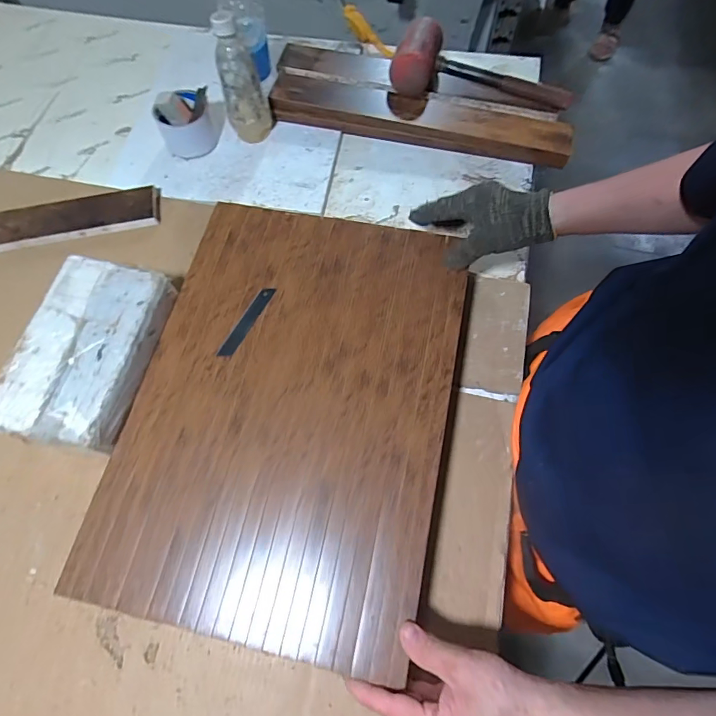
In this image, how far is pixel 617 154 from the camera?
1846 millimetres

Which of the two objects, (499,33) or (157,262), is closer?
(157,262)

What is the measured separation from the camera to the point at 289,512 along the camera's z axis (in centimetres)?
42.9

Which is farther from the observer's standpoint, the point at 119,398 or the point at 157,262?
the point at 157,262

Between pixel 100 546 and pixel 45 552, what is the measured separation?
115 mm

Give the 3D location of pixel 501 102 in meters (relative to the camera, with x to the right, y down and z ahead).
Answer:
(0.219, -0.389, 0.675)

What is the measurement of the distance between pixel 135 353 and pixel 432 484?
0.332 metres

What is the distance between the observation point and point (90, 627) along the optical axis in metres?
0.449

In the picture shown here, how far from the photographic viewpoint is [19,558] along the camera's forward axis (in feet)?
1.568

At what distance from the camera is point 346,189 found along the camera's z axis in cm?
66.5

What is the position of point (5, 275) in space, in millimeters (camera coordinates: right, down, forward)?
(-478, -112, 601)

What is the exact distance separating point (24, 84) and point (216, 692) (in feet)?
3.152

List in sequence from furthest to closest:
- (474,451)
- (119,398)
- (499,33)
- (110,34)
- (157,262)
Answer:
1. (499,33)
2. (110,34)
3. (157,262)
4. (474,451)
5. (119,398)

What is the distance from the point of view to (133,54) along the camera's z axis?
79.0 centimetres

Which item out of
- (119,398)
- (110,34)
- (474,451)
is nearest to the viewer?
(119,398)

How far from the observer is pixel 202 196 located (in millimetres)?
652

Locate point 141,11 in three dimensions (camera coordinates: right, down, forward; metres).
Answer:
(-0.566, -0.907, 1.159)

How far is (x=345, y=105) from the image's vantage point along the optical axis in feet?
2.185

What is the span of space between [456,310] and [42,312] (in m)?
0.449

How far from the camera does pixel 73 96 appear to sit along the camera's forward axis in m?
0.743

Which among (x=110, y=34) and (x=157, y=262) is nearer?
(x=157, y=262)

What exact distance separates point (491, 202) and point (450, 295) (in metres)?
0.108

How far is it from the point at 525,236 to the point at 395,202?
9.60 inches
